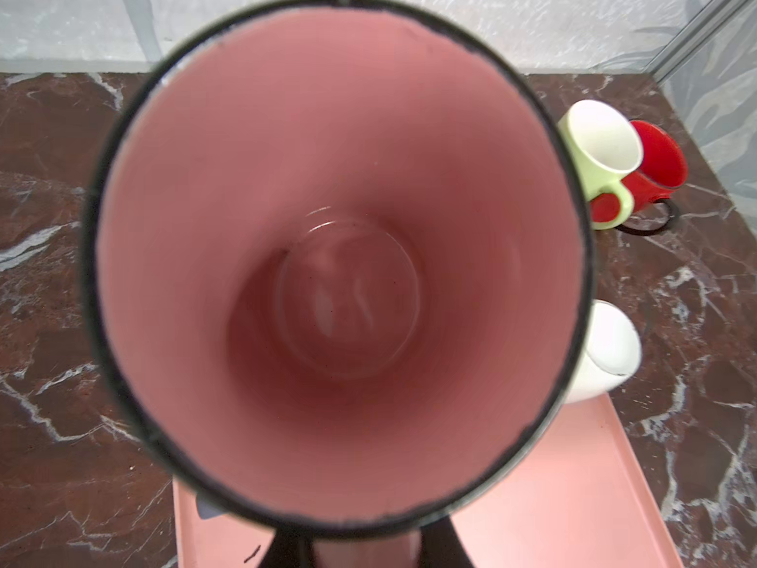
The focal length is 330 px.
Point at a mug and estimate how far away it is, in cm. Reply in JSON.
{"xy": [601, 137], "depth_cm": 33.8}
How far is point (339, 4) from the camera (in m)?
0.060
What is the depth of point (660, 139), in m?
0.376
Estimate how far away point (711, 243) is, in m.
0.460
